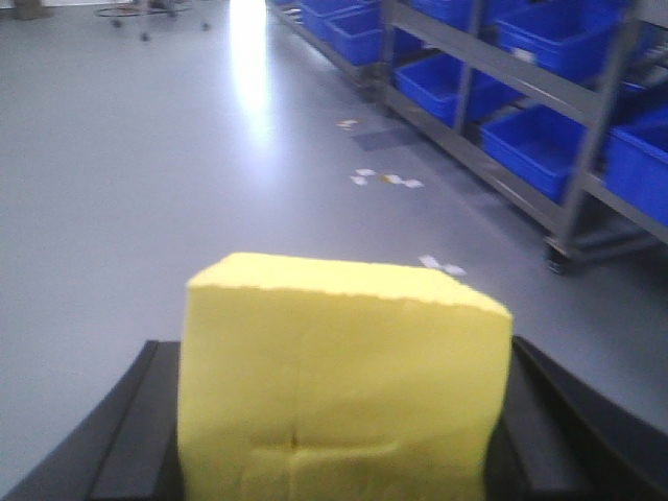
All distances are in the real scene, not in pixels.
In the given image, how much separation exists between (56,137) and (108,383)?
1.522 meters

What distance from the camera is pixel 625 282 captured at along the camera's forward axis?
5.478 feet

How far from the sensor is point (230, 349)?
8.0 centimetres

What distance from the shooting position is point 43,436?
120.5cm

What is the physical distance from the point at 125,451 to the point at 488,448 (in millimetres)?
58

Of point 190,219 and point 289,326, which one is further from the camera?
point 190,219

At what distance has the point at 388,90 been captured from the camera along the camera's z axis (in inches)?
102.49

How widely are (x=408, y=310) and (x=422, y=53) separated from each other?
2.686 metres

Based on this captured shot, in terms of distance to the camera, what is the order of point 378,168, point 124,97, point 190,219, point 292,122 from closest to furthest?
point 190,219 < point 378,168 < point 292,122 < point 124,97

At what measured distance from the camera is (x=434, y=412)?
0.276 ft

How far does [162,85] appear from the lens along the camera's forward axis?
295.0 cm

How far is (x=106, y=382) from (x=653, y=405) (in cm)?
138.0

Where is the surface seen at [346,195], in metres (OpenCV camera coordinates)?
(0.050, -0.151, 2.060)

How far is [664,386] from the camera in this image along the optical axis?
1.352 meters

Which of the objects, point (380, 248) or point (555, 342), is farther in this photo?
point (380, 248)

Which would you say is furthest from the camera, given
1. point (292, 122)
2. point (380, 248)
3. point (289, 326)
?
point (292, 122)

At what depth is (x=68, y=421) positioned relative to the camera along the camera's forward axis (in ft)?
4.069

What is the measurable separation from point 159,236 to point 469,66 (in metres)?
1.324

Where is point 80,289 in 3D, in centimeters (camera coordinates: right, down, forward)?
(-77.4, 17.3, 160.0)

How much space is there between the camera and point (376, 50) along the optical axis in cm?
267.5

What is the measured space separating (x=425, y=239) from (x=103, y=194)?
124.7 centimetres

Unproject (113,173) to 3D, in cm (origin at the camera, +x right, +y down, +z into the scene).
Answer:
(-91.2, -24.8, 215.9)

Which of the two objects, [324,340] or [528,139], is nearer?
[324,340]
